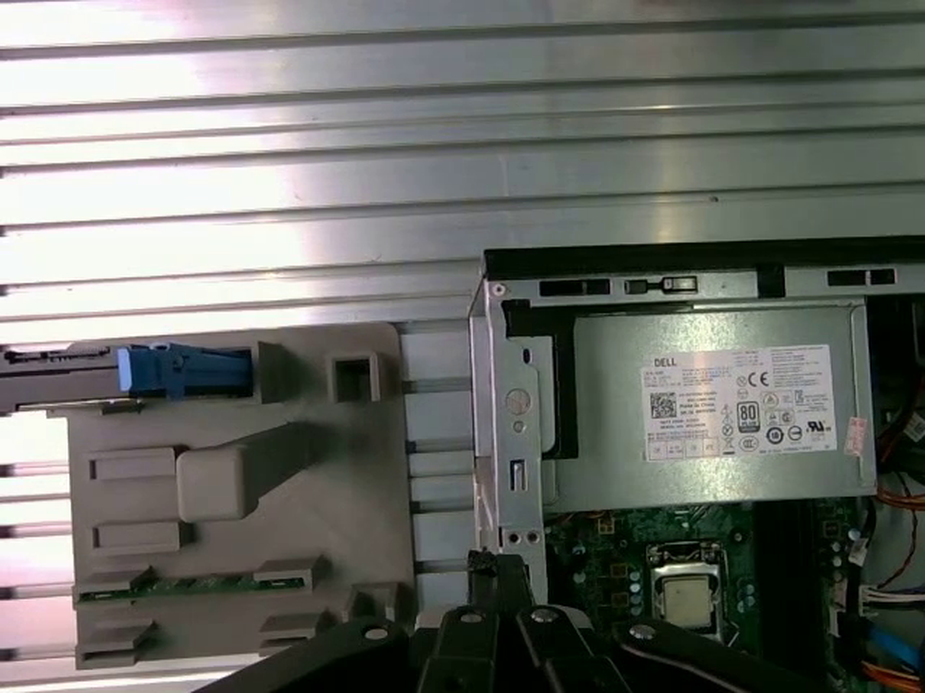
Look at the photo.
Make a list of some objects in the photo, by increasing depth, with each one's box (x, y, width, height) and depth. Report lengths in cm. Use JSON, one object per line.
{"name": "square CPU chip", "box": [662, 575, 52, 54], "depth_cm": 35.6}
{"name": "green motherboard", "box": [545, 498, 321, 194], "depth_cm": 35.8}

